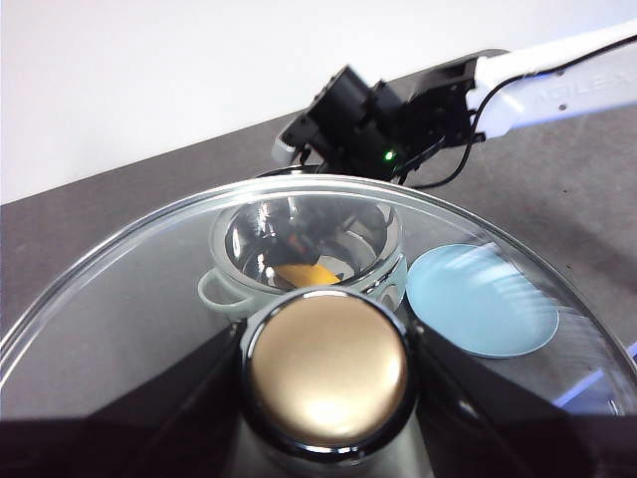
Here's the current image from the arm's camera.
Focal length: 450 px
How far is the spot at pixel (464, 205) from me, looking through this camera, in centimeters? 75.9
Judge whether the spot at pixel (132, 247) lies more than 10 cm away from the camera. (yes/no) Yes
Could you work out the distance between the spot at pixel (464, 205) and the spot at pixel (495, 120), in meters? 0.356
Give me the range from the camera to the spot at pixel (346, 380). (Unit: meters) 0.098
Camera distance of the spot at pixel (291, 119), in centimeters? 100.1
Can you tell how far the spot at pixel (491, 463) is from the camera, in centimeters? 7.5
